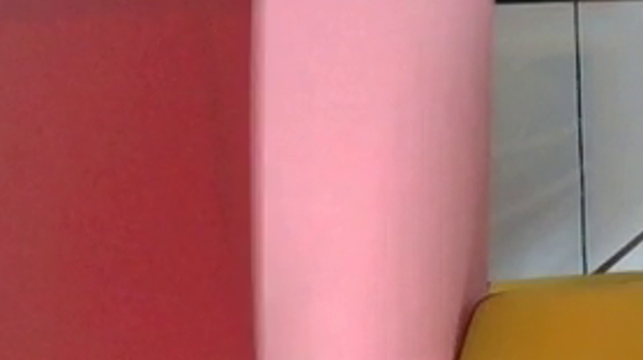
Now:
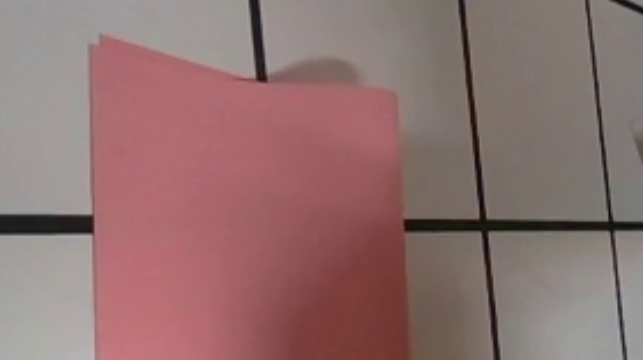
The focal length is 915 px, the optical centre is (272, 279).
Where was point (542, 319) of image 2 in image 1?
[508, 117]
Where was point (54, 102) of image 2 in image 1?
out of view
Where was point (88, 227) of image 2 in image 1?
out of view
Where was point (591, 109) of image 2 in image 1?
out of view
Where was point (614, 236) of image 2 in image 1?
[577, 9]
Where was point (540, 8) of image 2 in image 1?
out of view
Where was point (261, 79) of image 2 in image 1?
out of view
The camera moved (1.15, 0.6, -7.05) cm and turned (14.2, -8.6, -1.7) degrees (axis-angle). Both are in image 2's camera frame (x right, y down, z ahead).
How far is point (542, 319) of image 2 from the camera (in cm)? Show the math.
In image 1: (508, 117)
Lens distortion: small
Corrected for the turn = (508, 117) rotated by (-14.2, 8.6, 1.7) degrees = (660, 353)
Shift in x = 660 - 542 = 118 px
Pixels from centre = 660 - 272 = 388 px
Depth = (focal length * move right - pixels from centre * move ahead) / shift = (915 * 1.15 - 388 * (-7.05)) / 118 = (1052.25 - (-2735.4)) / 118 = 3787.65 / 118 = 32.1 cm
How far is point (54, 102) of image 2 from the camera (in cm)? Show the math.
In image 1: out of view, so can't triangulate
Depth by eye ~ 18.4 cm
